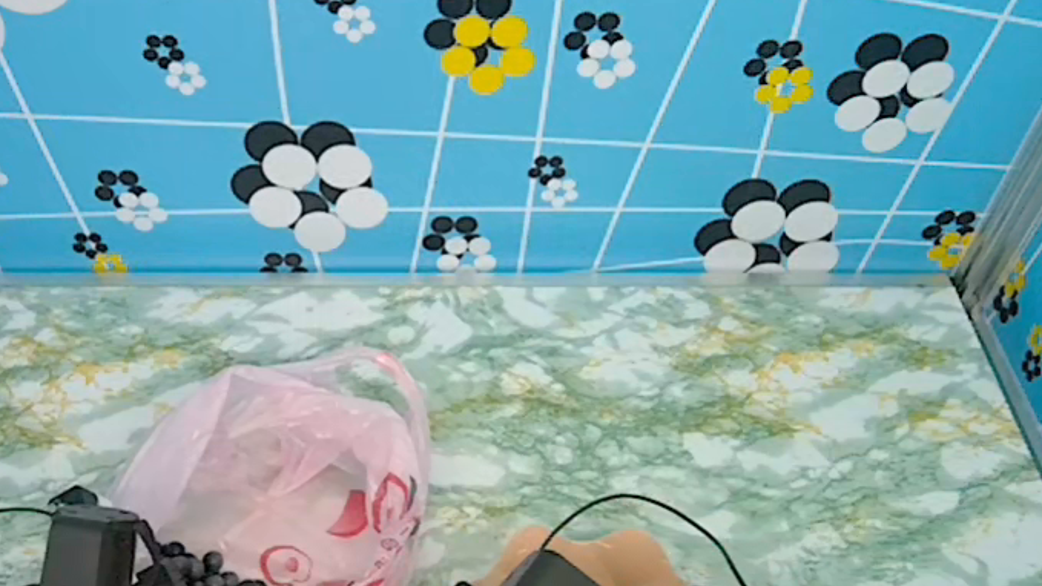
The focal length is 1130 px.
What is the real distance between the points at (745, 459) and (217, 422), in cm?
50.3
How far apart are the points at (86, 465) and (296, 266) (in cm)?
33.7
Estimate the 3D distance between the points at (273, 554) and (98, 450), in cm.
21.7
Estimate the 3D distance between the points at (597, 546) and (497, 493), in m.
0.116
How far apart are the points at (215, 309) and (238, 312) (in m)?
0.026
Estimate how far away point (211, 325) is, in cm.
119.0
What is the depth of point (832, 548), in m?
1.021
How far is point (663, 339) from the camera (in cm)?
117.7
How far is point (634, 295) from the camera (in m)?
1.216
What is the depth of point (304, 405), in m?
0.987
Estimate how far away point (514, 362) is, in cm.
116.2
